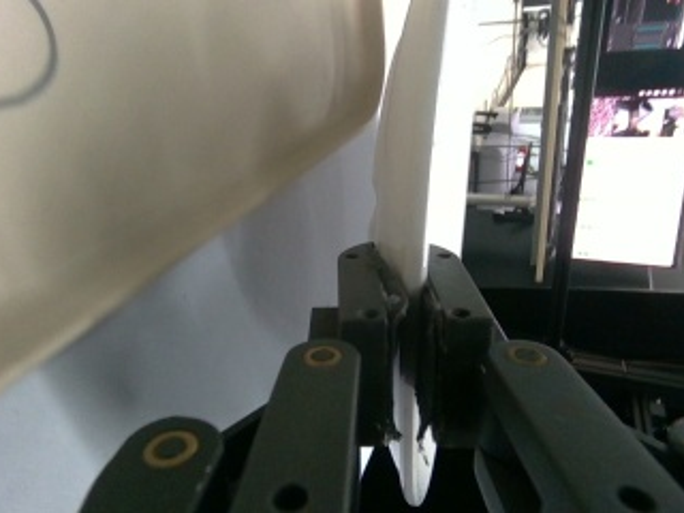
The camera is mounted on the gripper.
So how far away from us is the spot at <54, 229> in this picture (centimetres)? around 9.3 cm
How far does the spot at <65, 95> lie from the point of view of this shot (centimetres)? around 9.2 cm
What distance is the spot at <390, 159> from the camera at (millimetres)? around 107 mm
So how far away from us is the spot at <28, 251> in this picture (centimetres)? around 8.9 cm
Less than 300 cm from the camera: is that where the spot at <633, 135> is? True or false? true
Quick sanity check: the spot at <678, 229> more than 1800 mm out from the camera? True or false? false
